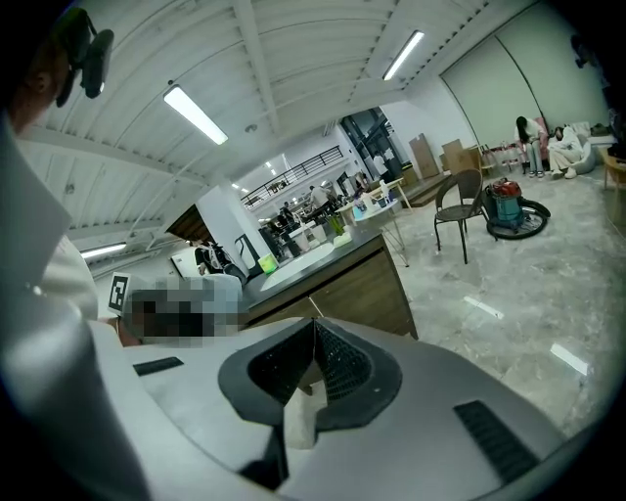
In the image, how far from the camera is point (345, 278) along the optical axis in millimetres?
595

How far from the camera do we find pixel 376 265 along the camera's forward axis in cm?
60.0

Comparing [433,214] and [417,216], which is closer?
[433,214]

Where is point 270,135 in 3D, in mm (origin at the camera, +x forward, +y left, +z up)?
(2724, 990, 2347)

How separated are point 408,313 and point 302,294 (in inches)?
22.54

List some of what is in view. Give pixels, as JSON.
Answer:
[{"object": "chair", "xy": [469, 209]}]

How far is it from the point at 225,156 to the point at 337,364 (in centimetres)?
360.4

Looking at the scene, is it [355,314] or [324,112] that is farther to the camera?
[324,112]

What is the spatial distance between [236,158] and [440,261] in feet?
12.85

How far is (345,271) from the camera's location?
0.60 meters

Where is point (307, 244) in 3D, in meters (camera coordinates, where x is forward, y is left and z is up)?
(0.953, 0.054, -0.006)

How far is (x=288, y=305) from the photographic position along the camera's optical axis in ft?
1.95

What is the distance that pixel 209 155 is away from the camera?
2.18 metres

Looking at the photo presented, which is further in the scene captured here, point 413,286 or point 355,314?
point 413,286

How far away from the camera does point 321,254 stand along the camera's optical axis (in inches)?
28.42

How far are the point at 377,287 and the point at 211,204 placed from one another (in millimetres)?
3844

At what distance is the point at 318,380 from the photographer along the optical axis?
67.3 cm

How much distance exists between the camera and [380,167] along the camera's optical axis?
4.69 metres
